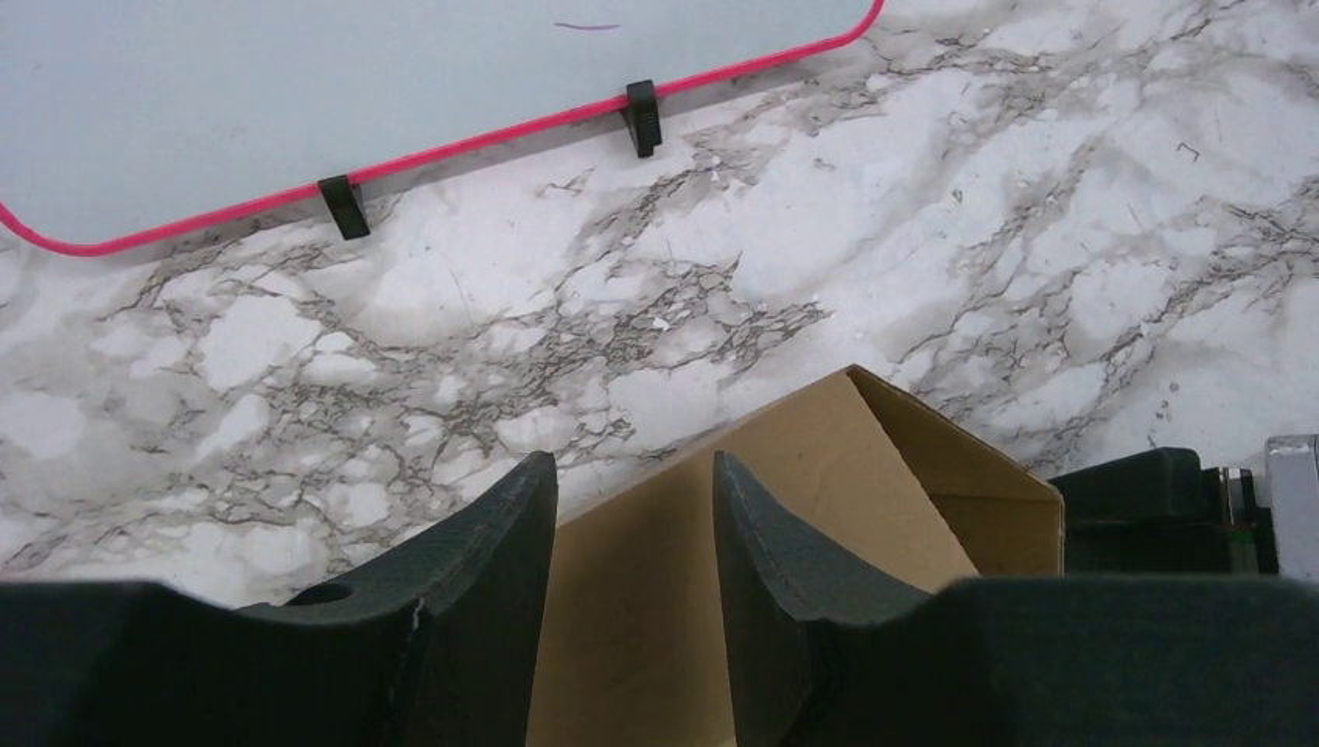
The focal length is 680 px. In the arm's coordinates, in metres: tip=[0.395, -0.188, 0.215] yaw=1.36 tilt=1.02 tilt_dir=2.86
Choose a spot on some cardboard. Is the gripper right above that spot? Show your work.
Cardboard: at (840, 467)
Going straight down, the gripper lands at: (605, 475)
Error right in the image ≈ 0.052 m
Error up in the image ≈ 0.000 m
Image right, in the arm's axes = (cos(yaw), sin(yaw)) = (cos(1.36), sin(1.36)) = (0.209, 0.978)
Image up, in the arm's axes = (-sin(yaw), cos(yaw)) = (-0.978, 0.209)
Move = error right · image right + error up · image up = 0.052 · (0.209, 0.978) + 0.000 · (-0.978, 0.209) = (0.011, 0.051) m
Target = tip + move = (0.395, -0.188) + (0.011, 0.051) = (0.406, -0.137) m
Length of the move = √(0.011² + 0.051²) = 0.052 m
Lined up (within 0.02 m)? 0.052 ≥ 0.02, so no
